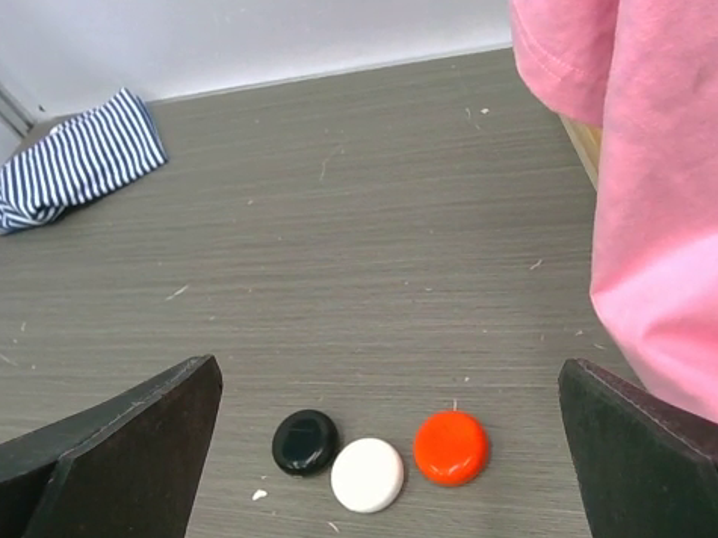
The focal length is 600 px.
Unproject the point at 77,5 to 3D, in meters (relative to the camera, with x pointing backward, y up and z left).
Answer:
(-0.798, 0.338, 0.360)

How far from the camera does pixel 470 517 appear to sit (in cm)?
36.1

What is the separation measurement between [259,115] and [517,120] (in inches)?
12.77

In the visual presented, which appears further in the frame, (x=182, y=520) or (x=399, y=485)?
(x=399, y=485)

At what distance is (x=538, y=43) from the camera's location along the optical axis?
24.2 centimetres

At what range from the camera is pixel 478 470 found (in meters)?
0.37

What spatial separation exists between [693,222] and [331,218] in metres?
0.39

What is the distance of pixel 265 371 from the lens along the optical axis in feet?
1.61

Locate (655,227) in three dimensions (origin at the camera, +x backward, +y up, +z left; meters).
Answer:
(-0.235, 0.017, -0.121)

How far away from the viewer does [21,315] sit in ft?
2.14

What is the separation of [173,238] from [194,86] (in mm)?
294

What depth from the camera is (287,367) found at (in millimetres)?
484

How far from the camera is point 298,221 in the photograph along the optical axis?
1.949ft

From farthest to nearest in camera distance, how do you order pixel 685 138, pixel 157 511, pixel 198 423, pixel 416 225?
pixel 416 225
pixel 685 138
pixel 198 423
pixel 157 511

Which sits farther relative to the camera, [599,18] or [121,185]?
[121,185]

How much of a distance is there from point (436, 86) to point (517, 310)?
316mm

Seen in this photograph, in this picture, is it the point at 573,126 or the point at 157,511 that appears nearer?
the point at 157,511

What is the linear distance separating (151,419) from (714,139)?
0.677ft

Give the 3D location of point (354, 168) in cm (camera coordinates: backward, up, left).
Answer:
(-61.7, 10.2, 0.4)

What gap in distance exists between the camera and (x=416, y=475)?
391mm

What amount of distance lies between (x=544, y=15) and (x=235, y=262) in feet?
1.36

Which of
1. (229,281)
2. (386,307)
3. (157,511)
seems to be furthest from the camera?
(229,281)

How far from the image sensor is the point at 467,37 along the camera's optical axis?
0.69 metres
